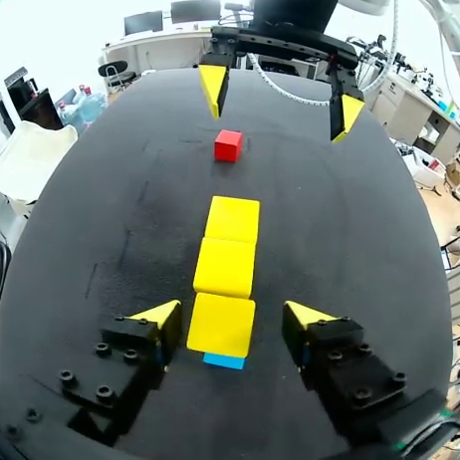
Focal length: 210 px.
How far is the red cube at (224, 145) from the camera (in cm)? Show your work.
Actual size ≈ 3.6 cm
Opposite edges: (214, 144), (241, 147)
Size in the image = √((241 − 214)² + (147 − 144)²) = 27 px
Distance = focal length × actual size ÷ size in the image = 210 × 3.6 ÷ 27 = 28.0 cm
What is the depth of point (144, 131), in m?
0.318
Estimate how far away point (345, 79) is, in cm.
12.4
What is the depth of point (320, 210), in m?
0.245
